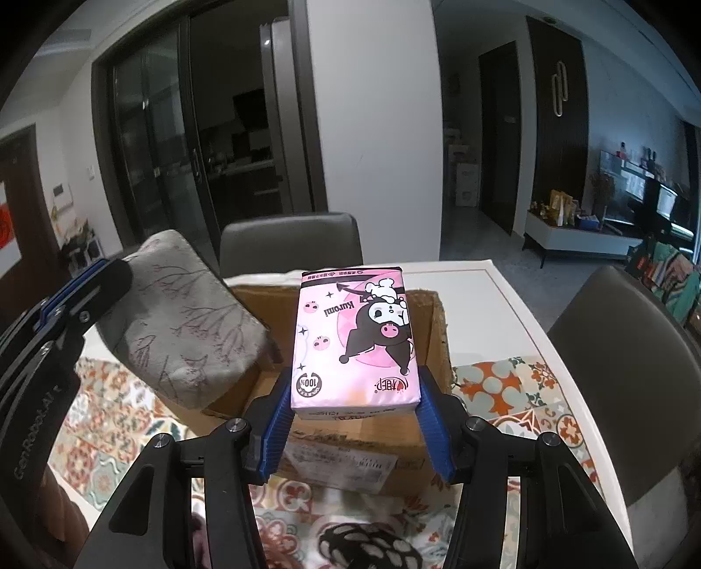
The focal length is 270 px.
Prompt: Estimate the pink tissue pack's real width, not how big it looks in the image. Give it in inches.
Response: 1.9in

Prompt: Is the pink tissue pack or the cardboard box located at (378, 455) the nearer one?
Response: The pink tissue pack

